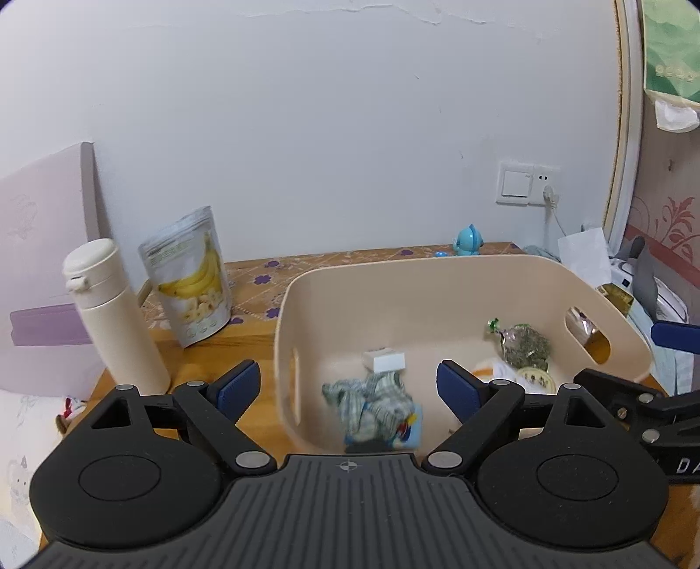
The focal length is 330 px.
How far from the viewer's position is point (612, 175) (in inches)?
23.84

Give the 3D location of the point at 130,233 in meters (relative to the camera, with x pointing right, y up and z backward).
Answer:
(-0.424, 0.105, -0.525)

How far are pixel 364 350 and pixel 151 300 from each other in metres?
0.38

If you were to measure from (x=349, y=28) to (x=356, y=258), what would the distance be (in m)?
0.41

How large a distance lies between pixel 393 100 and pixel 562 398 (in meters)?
0.54

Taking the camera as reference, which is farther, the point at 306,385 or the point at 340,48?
the point at 340,48

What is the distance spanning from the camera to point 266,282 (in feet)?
1.71

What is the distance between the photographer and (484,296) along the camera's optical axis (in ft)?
1.12

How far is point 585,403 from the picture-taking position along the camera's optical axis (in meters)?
0.07

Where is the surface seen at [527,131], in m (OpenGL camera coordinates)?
(0.362, 0.314, -0.536)

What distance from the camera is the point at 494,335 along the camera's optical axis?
363 millimetres

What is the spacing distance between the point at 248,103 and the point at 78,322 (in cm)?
51.9

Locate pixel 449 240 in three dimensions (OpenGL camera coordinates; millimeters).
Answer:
(203, 94, -637)

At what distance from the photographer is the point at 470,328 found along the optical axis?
35.9cm

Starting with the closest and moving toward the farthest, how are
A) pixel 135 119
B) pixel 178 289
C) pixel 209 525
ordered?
pixel 209 525
pixel 178 289
pixel 135 119

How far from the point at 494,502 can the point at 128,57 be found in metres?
0.67

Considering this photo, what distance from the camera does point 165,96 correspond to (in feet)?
1.37

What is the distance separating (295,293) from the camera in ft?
0.94

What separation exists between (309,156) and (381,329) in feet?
1.09

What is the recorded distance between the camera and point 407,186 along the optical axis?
569mm

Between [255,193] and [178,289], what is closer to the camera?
[178,289]

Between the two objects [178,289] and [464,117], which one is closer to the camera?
[178,289]

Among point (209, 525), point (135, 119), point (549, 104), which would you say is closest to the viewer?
point (209, 525)
